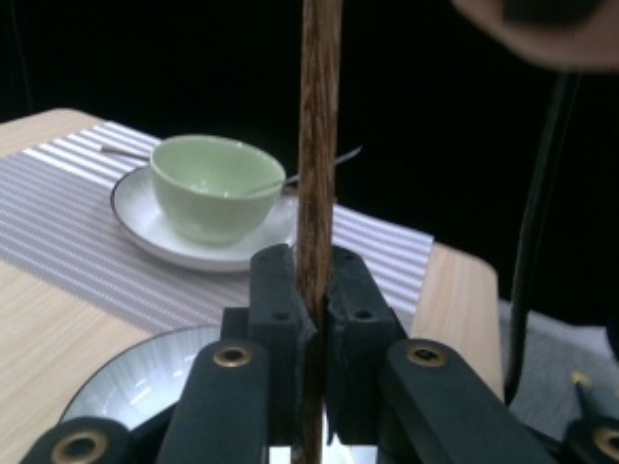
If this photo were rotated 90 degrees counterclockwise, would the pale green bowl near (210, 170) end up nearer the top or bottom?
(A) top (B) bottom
B
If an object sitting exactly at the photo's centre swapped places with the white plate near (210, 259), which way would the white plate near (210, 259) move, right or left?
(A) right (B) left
A
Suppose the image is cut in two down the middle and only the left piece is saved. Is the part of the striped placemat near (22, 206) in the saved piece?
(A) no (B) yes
B
